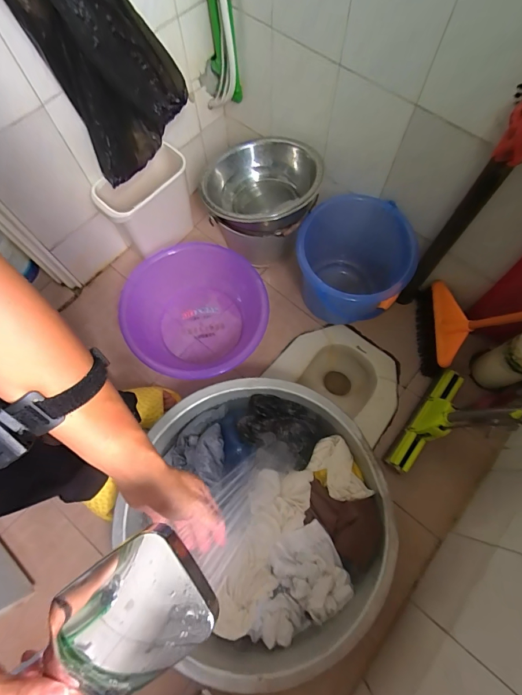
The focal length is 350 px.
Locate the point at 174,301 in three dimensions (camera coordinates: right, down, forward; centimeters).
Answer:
(-28.5, -15.1, 117.1)

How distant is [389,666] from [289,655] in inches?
8.87

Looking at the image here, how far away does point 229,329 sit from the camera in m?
1.132

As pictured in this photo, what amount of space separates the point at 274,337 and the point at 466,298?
57.9 cm

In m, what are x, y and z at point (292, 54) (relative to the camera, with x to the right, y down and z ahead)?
(0.079, -0.717, 0.873)

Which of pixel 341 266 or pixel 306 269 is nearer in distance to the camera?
pixel 306 269

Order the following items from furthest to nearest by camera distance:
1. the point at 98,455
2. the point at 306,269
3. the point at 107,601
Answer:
the point at 306,269
the point at 107,601
the point at 98,455

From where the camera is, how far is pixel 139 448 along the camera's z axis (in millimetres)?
354

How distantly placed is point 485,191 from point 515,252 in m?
0.195

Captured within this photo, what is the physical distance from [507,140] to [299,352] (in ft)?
2.304

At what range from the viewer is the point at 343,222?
1.032 m

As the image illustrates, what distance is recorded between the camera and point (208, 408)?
36.58 inches

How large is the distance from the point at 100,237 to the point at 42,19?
522mm

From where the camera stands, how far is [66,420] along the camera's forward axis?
0.306 meters

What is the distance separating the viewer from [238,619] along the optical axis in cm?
74.7

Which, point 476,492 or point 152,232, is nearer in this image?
point 476,492

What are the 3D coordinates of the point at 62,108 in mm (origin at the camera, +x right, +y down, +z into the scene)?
(-428, -517, 783)

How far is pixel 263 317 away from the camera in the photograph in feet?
3.617

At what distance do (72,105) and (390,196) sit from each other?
2.627ft

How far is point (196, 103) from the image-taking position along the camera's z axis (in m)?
1.071

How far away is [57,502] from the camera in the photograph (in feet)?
3.102

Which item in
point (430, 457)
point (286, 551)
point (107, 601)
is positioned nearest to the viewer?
point (107, 601)

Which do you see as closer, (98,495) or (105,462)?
(105,462)
